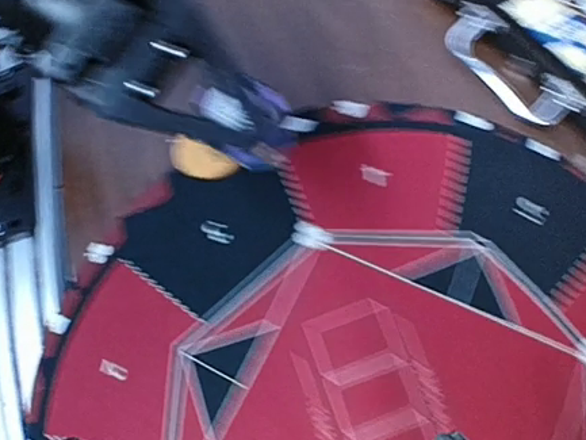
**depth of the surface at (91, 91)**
Roughly 6.9 inches

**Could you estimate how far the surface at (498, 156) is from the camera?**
Roughly 12.2 inches

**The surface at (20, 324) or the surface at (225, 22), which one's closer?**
The surface at (20, 324)

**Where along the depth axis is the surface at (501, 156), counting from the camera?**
Roughly 12.3 inches

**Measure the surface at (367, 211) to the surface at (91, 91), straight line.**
Roughly 7.5 inches

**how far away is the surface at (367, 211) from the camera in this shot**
Roughly 11.9 inches

